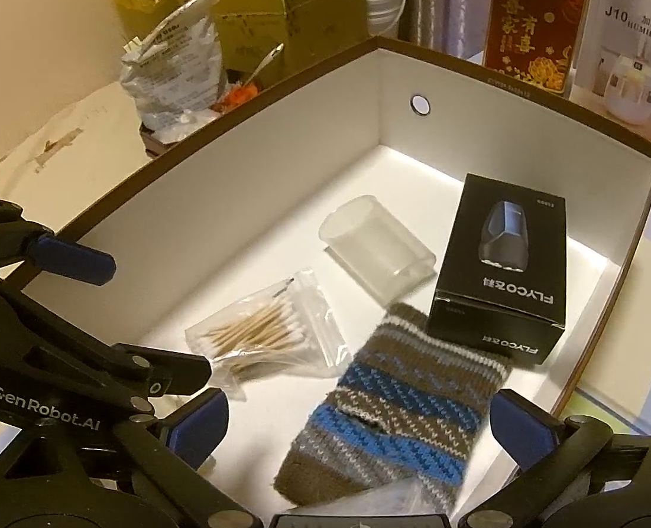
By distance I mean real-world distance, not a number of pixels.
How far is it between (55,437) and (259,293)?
22.0 cm

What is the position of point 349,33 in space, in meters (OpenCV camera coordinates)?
(0.056, -0.660, 1.143)

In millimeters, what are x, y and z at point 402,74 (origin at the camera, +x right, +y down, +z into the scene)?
(61, -157, 336)

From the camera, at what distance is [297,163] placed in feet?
1.113

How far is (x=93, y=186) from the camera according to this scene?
0.916 m

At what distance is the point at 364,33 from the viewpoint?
1.210m

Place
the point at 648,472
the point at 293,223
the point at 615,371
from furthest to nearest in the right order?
the point at 293,223 > the point at 615,371 > the point at 648,472

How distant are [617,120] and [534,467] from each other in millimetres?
470

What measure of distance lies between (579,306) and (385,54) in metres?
0.248

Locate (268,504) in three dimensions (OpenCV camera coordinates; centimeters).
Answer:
(-3.4, 13.3, 22.0)

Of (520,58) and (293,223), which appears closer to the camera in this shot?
(293,223)

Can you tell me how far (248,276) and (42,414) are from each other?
233mm

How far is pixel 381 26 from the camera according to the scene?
49.50 inches

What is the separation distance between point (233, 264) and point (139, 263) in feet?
0.273

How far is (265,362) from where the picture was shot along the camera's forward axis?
0.896 feet

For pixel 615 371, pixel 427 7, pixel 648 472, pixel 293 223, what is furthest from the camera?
pixel 427 7

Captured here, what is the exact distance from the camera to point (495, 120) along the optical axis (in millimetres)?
302

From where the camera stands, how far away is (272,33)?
3.064 feet

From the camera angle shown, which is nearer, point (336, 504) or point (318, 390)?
point (336, 504)

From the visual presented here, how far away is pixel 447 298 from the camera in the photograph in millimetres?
234

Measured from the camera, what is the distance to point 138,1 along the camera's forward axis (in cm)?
108.3

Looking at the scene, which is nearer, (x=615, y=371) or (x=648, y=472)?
(x=648, y=472)

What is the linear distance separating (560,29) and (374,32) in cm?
102.6
